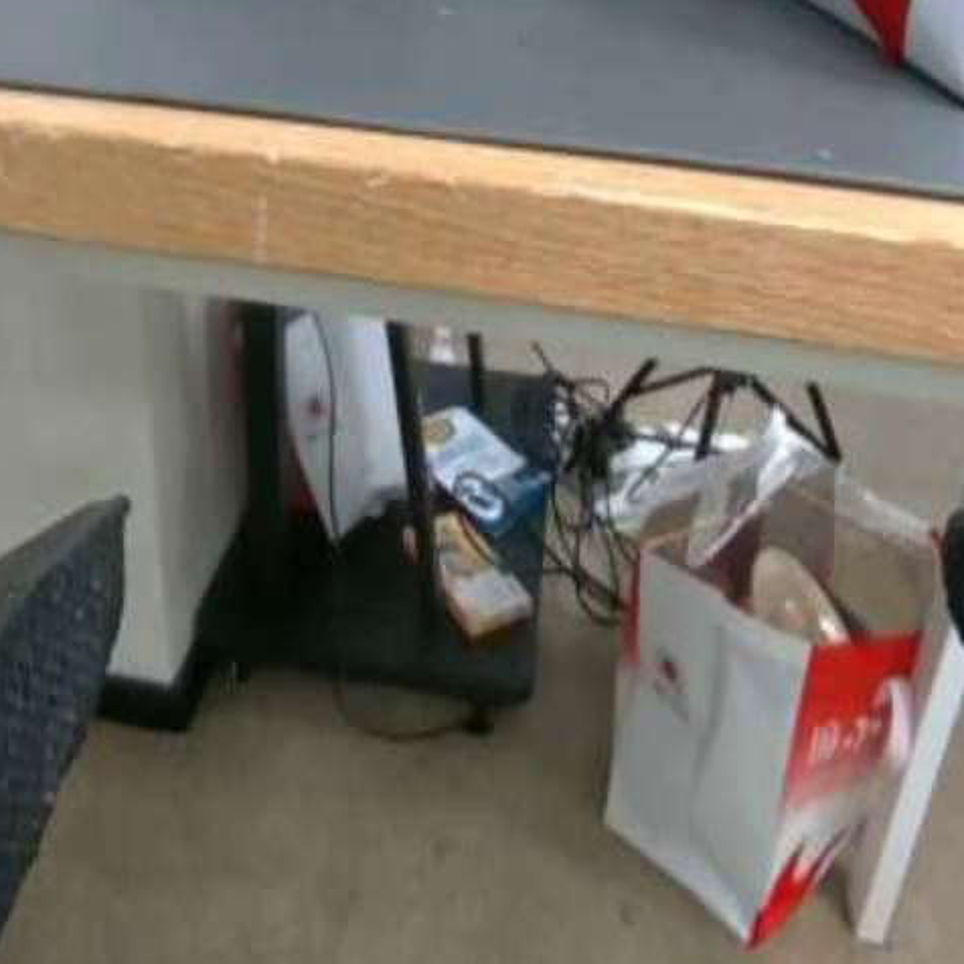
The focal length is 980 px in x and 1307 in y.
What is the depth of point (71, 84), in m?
0.25
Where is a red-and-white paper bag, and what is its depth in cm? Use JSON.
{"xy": [760, 734], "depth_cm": 96.6}
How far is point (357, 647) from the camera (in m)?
1.25
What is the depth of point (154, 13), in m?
0.32
